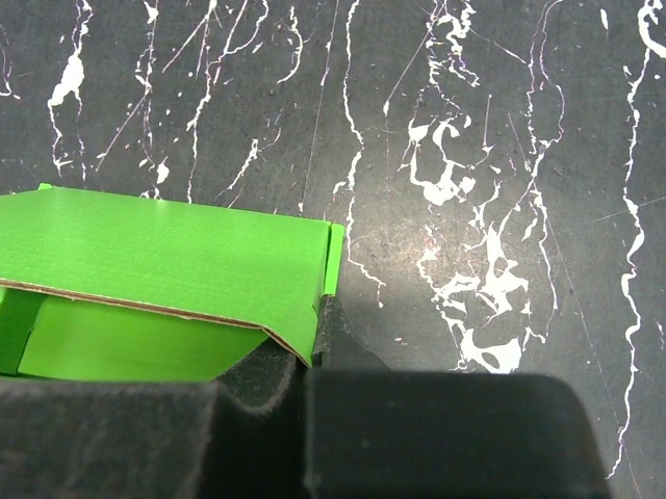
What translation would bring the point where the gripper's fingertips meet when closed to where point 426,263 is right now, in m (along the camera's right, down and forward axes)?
(0.048, -0.013, 0.060)

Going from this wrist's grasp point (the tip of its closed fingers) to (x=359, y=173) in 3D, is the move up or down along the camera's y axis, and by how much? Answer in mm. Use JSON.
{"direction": "up", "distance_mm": 55}

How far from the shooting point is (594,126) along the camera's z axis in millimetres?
212

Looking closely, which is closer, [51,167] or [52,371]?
[52,371]

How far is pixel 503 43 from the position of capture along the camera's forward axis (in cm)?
21.8

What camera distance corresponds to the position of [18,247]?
0.385 feet

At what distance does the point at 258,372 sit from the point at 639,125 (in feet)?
0.725

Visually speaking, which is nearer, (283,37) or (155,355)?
(155,355)

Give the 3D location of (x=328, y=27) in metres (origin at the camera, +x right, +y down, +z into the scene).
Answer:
(-0.002, -0.110, 0.223)

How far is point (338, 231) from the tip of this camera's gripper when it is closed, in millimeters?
66

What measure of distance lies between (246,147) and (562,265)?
15.9 centimetres

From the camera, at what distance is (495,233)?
8.24 inches

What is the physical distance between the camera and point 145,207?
19.0 centimetres

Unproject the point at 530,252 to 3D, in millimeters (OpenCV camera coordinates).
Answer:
(92, 1, 208)

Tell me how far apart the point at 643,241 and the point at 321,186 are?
0.153 metres

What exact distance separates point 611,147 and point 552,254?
5.9cm

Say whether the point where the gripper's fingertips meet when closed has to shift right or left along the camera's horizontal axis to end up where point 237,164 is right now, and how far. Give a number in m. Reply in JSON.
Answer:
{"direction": "left", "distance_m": 0.041}

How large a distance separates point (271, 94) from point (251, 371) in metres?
0.169

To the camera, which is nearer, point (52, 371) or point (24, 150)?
point (52, 371)

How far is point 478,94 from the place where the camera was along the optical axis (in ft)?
0.710

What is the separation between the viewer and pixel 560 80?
0.706ft

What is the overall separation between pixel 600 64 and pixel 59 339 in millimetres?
277

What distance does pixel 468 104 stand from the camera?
0.709 ft

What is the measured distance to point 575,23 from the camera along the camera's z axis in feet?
0.714

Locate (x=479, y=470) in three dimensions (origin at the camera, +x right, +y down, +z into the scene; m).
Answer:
(0.009, 0.014, 0.029)
